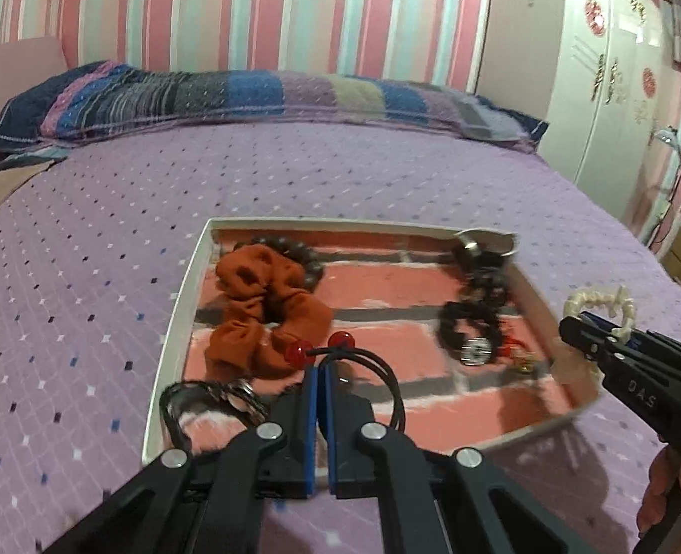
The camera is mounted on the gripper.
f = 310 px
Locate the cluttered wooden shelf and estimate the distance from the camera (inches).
I can't tell, because I don't see any cluttered wooden shelf.
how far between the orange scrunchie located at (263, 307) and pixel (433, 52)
That's roughly 68.0 inches.
